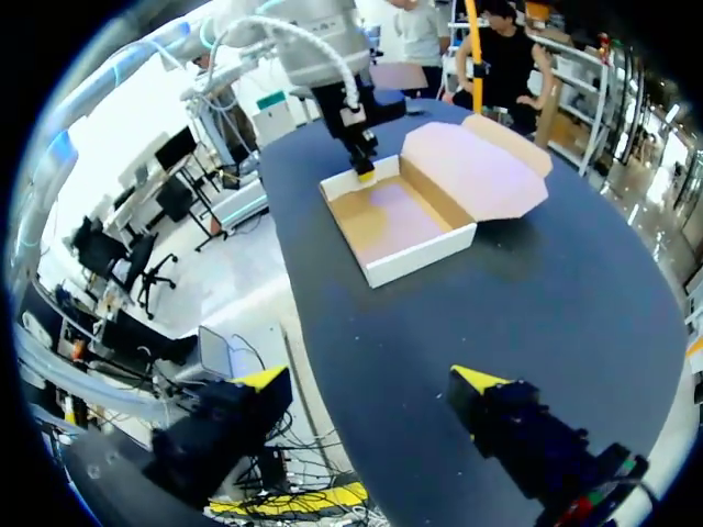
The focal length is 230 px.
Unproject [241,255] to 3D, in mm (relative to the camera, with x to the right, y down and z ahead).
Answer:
(-907, -193, 1472)

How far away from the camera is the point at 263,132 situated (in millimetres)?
2097

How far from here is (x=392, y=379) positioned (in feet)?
0.683

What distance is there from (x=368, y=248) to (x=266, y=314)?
1.044 metres

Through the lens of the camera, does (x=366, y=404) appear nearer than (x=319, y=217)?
Yes

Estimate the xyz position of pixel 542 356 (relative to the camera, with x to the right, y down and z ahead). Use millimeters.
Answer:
(189, 80, 186)

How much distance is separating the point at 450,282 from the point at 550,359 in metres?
0.152

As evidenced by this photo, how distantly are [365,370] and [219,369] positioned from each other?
935mm

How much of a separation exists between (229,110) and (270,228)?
1154 mm

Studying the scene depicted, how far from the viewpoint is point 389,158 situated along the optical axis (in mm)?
345

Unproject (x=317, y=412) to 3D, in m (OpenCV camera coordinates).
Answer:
(-0.201, 0.532, 0.818)

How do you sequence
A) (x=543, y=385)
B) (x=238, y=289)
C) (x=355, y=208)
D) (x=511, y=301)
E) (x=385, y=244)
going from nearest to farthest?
(x=543, y=385), (x=511, y=301), (x=385, y=244), (x=355, y=208), (x=238, y=289)

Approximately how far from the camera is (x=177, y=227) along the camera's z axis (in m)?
2.048

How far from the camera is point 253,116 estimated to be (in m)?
1.892

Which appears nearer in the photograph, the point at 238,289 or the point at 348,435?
the point at 348,435

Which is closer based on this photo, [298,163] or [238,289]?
[298,163]

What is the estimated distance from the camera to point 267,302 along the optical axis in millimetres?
1200

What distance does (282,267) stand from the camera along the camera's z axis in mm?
1323

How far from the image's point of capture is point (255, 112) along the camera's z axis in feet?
6.530

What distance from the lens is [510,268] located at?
248 mm

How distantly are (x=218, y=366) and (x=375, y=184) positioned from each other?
3.194ft

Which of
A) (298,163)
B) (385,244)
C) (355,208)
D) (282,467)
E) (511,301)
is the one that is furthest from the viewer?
(282,467)

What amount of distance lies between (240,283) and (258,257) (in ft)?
0.724
